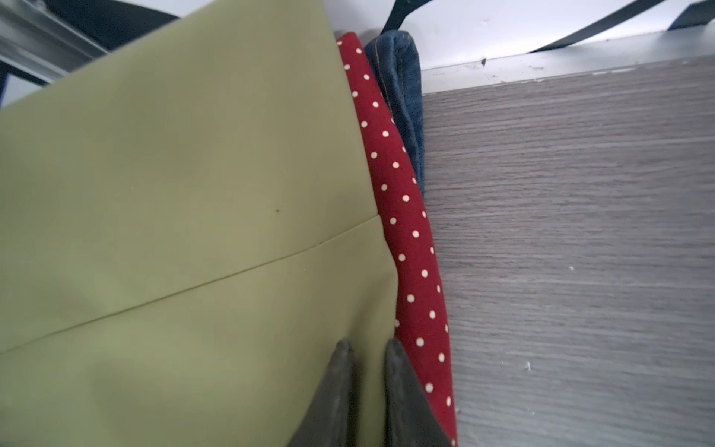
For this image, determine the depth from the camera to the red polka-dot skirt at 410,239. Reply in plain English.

I'd estimate 11.4 cm.

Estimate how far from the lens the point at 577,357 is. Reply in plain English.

12.9 cm from the camera.

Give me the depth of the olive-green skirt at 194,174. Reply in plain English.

That's 11.0 cm.

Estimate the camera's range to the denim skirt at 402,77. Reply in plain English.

Roughly 15.2 cm from the viewpoint.

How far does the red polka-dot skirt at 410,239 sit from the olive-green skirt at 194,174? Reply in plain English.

I get 10.0 cm.

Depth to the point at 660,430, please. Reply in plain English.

Somewhere near 11.6 cm.

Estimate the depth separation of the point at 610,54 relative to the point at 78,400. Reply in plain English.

My estimate is 4.4 cm.

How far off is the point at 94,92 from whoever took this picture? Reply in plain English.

Roughly 11.5 cm from the viewpoint.

